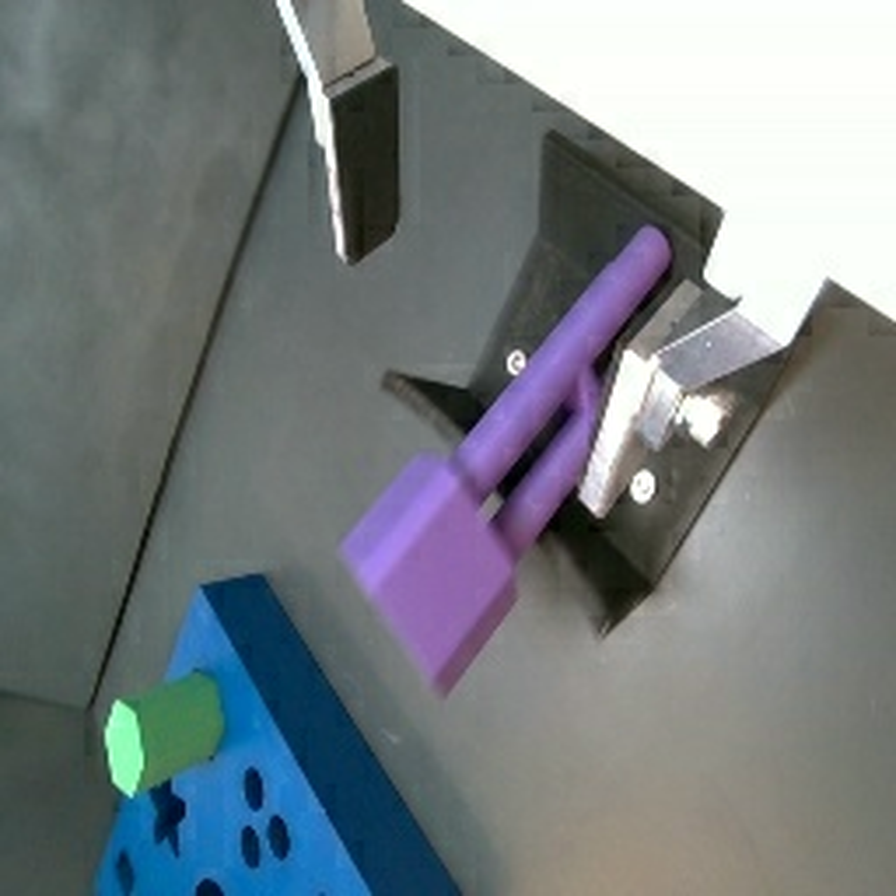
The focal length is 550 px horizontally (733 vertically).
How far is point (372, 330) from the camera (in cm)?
34.0
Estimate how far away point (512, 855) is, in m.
0.283
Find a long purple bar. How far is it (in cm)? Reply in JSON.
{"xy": [488, 456], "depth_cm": 18.8}
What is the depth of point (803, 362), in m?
0.218
